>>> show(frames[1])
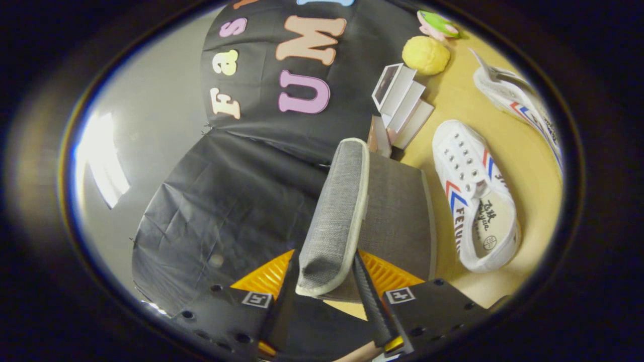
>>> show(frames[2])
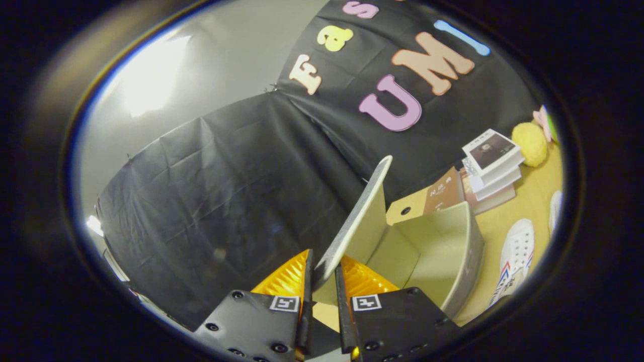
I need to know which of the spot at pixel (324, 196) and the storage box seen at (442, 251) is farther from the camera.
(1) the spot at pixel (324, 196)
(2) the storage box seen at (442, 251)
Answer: 1
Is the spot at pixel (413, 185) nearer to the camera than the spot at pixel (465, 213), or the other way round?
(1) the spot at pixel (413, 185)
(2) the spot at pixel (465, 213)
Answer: 2
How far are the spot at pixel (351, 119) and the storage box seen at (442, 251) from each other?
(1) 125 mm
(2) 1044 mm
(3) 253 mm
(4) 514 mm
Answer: 2
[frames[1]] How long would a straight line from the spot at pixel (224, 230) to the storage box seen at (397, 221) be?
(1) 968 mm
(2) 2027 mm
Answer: 1
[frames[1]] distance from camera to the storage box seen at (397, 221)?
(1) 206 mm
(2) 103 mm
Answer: 1
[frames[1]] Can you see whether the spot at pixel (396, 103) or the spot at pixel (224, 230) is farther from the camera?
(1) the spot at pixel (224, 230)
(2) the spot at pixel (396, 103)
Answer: 1
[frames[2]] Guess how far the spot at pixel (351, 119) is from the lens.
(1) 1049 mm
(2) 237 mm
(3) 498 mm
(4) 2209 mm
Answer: 1
